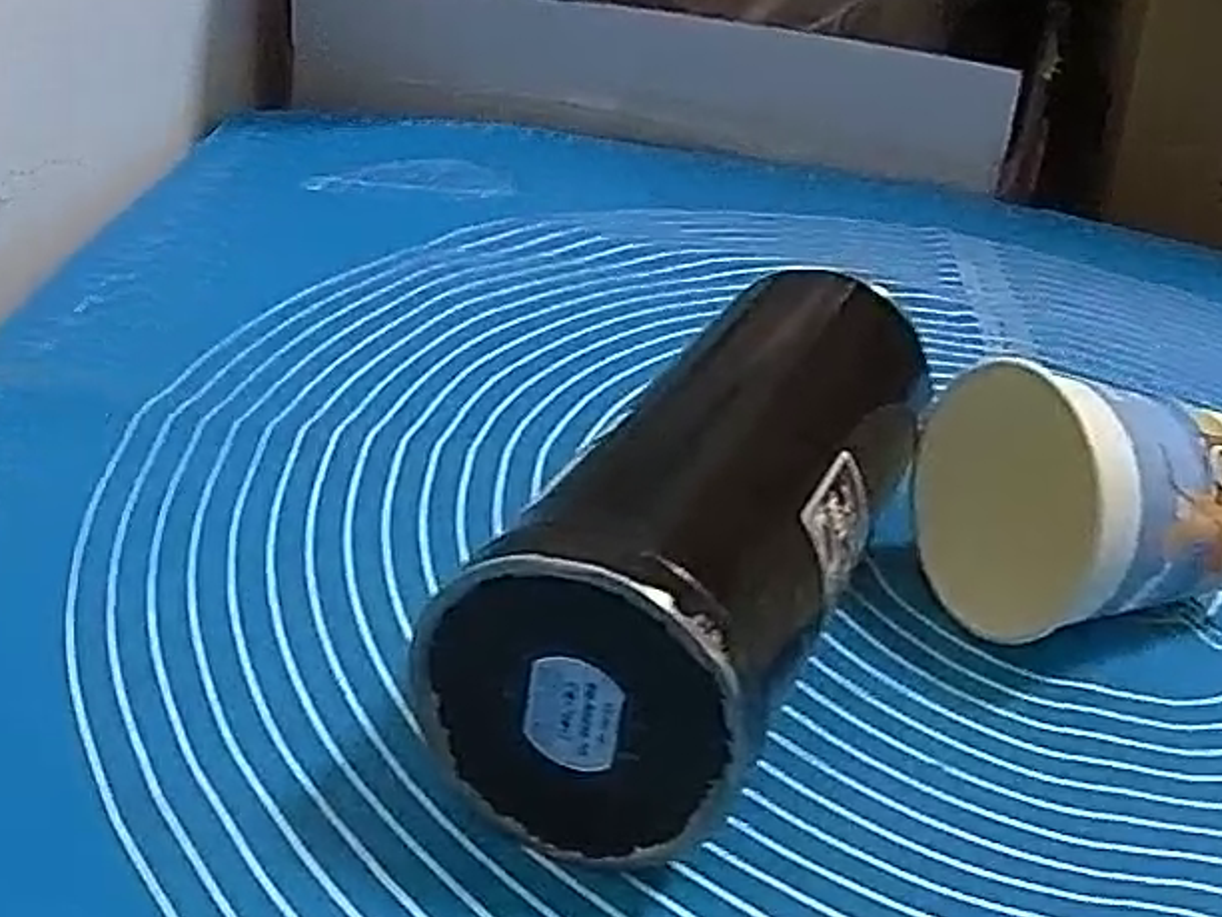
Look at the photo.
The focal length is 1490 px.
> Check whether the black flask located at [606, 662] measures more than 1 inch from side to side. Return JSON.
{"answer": true}
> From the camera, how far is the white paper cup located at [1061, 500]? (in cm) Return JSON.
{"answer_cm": 33.0}
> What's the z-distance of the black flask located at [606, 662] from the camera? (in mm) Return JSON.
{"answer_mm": 259}
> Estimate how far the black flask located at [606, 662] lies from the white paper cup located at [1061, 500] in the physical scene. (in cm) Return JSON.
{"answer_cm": 13.8}
